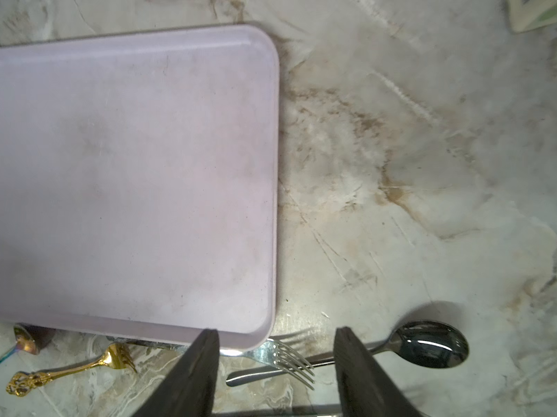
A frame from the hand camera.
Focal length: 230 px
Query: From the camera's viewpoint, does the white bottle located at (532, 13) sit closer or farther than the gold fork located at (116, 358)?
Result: closer
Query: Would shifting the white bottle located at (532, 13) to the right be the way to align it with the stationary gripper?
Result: nope
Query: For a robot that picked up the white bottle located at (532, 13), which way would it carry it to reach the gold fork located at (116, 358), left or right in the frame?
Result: left
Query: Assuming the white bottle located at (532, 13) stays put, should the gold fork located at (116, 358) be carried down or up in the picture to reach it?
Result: up
